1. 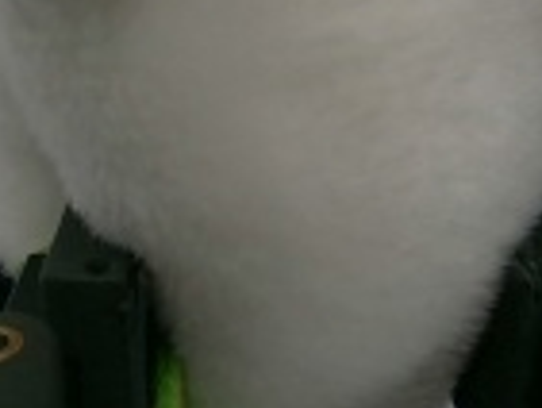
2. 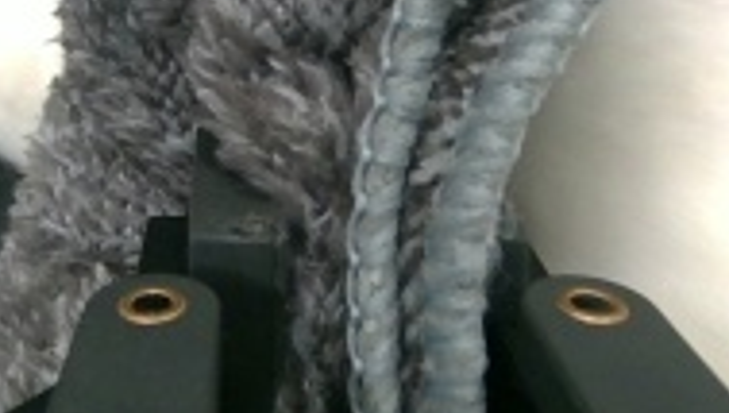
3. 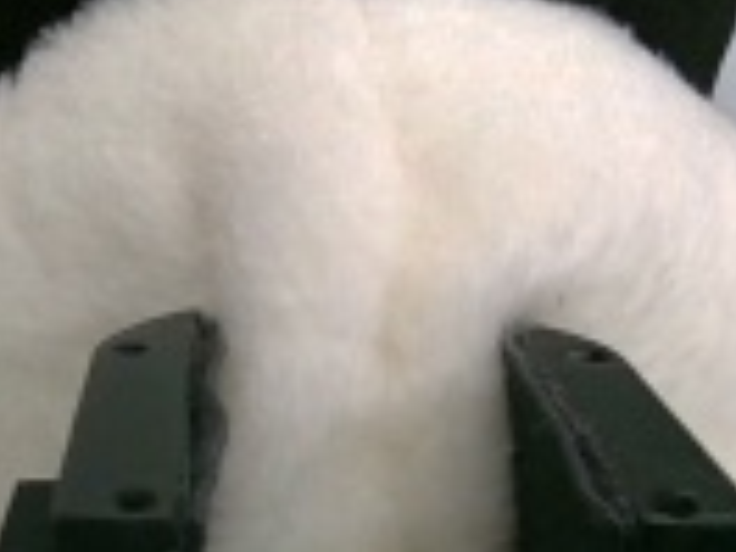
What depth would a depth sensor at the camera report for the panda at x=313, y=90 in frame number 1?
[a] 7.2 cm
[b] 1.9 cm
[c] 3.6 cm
[a]
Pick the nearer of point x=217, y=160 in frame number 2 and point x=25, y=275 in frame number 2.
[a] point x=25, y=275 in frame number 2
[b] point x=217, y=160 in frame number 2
[b]
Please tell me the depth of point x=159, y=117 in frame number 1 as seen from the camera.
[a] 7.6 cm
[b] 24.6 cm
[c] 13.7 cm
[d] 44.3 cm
[a]
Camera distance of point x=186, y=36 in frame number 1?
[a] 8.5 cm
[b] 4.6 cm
[a]
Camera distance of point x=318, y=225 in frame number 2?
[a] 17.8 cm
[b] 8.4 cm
[b]
